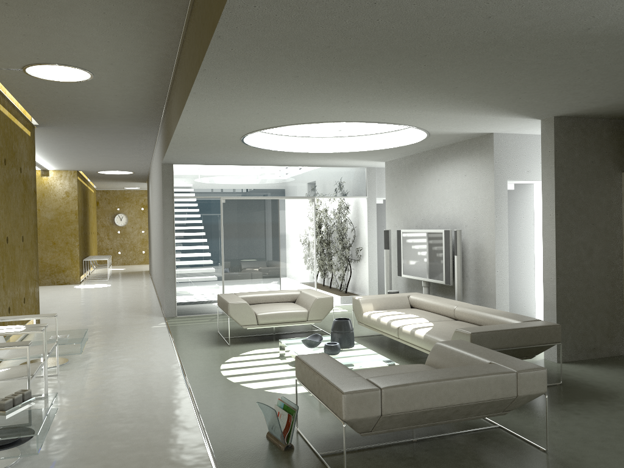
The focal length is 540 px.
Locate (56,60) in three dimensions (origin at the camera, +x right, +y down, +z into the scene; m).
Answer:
(-2.60, -1.78, 5.52)

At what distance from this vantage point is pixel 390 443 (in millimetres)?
3818

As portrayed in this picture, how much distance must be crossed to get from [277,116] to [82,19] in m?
1.98

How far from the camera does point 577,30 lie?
326 centimetres

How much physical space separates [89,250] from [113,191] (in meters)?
4.77

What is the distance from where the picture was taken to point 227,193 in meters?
9.81

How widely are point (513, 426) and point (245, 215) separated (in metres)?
6.63

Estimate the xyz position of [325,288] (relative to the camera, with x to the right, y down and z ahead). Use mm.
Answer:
(301, 1252, 12410)

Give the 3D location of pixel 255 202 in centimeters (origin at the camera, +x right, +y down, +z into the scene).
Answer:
(-104, -58, 994)

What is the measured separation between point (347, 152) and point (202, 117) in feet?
11.1

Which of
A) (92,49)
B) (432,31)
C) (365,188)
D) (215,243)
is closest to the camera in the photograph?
(432,31)

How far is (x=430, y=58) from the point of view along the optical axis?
3.74m

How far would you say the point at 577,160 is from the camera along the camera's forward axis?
600 cm

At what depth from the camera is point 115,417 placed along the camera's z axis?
14.7 feet

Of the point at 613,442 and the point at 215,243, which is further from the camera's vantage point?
the point at 215,243

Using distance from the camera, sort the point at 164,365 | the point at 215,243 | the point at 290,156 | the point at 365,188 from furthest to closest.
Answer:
the point at 365,188
the point at 215,243
the point at 290,156
the point at 164,365

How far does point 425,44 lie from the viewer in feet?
11.3

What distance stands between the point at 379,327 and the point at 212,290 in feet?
13.5

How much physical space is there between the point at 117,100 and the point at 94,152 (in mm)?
5331

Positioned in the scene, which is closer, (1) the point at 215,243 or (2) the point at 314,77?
(2) the point at 314,77

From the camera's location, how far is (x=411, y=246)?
853 cm

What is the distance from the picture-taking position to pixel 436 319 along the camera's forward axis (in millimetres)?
6422
